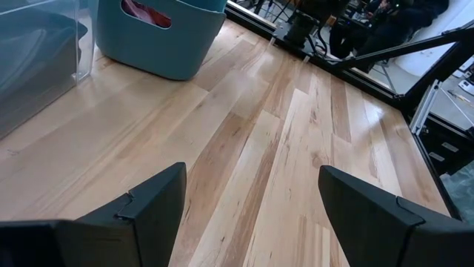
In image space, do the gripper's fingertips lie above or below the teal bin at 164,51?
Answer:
Below.
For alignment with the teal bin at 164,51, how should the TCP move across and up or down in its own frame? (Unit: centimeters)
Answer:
Left 11.7 cm, up 5.2 cm.
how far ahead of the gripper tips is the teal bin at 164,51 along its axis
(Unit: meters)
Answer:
Roughly 0.263 m.
